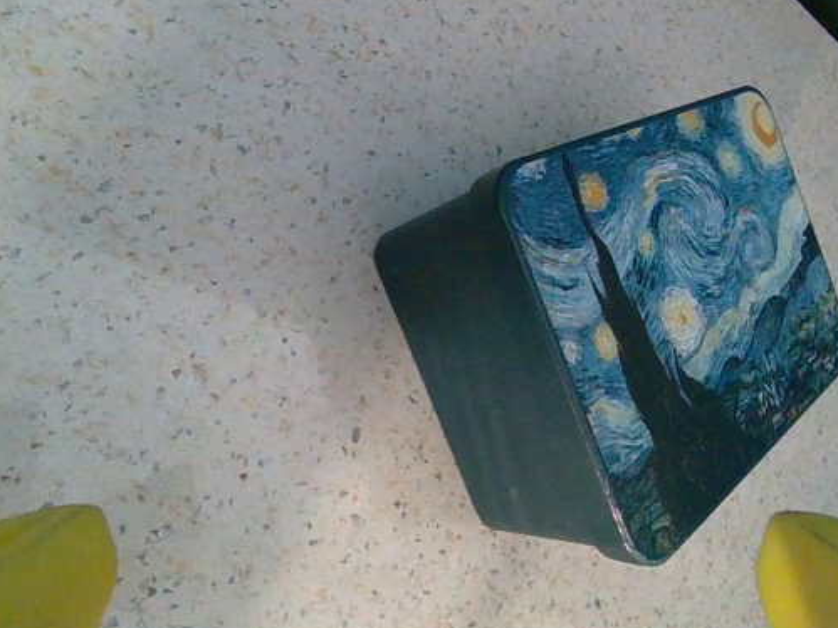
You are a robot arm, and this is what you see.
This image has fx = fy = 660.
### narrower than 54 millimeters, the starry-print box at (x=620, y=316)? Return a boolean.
false

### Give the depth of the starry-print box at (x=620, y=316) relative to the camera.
20.3 centimeters, roughly.

